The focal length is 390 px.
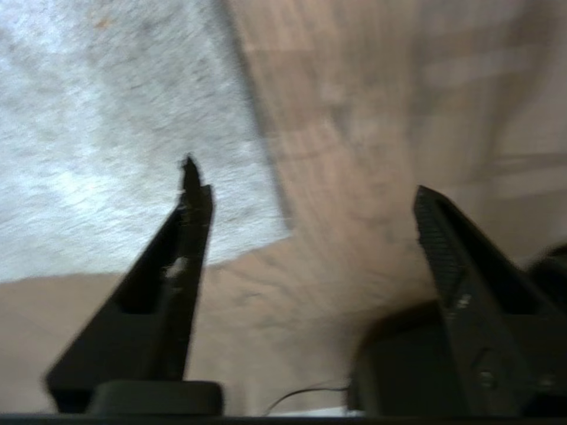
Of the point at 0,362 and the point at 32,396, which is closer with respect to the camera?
the point at 0,362

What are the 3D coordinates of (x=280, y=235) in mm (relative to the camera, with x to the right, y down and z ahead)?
(-3, 24, 380)

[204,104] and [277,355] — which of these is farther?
[277,355]

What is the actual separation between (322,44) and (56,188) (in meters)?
0.20

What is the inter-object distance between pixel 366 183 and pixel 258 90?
0.13m

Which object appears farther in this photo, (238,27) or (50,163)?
(50,163)

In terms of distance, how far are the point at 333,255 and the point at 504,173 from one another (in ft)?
0.61

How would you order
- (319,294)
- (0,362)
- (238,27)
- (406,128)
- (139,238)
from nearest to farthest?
1. (238,27)
2. (406,128)
3. (139,238)
4. (319,294)
5. (0,362)

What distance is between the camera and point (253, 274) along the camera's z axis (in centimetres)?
44.5

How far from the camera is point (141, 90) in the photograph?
0.691 feet

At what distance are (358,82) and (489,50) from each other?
8.0cm

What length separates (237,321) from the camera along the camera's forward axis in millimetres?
560

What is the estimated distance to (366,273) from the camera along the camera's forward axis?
47.2 centimetres

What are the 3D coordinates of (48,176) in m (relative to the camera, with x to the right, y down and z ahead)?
(-0.159, -0.024, 0.258)

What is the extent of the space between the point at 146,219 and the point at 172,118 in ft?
0.34

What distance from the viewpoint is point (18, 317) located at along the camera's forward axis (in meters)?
0.48

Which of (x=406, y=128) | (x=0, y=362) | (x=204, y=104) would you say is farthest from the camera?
(x=0, y=362)

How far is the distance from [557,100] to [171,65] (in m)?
0.26

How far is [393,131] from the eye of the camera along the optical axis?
278mm

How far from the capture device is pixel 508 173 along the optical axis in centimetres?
33.2

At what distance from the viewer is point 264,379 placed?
853mm

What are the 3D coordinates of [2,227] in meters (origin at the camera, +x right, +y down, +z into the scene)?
(-0.223, 0.012, 0.299)

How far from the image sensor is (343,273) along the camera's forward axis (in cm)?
46.6
